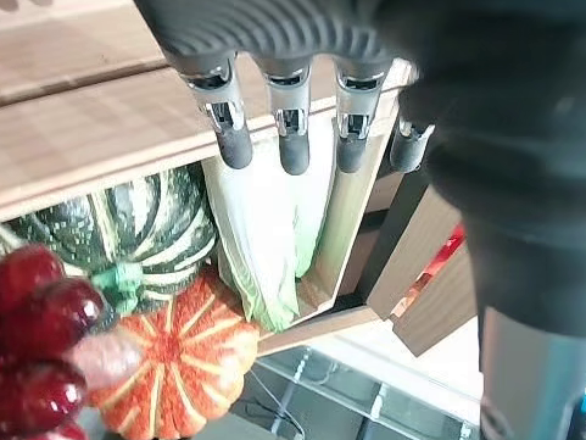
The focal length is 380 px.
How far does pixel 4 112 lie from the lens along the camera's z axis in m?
0.23

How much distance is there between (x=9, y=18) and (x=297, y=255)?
0.32m

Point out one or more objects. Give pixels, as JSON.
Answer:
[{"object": "green striped squash", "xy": [129, 227]}, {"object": "small orange pumpkin", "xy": [173, 361]}, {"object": "pale leafy vegetable", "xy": [268, 240]}]

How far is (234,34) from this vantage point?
3.38 inches

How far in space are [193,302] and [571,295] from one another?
16.86 inches

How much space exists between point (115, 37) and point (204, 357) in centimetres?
33.3

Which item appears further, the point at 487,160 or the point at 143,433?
the point at 143,433

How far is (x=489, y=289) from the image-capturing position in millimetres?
66

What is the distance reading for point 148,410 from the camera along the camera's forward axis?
42.7 cm

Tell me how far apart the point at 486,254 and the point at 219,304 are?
1.391ft

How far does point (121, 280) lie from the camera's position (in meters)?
0.32

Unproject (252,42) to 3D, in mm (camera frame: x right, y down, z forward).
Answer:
(-8, -38, 87)

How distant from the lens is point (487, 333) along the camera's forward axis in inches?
2.83

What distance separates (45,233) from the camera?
0.26m

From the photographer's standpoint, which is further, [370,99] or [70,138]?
[70,138]

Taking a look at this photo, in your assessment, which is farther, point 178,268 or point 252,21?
point 178,268

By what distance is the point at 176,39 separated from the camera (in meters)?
0.09

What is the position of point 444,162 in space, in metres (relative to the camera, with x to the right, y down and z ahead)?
(0.025, -0.009, 0.061)
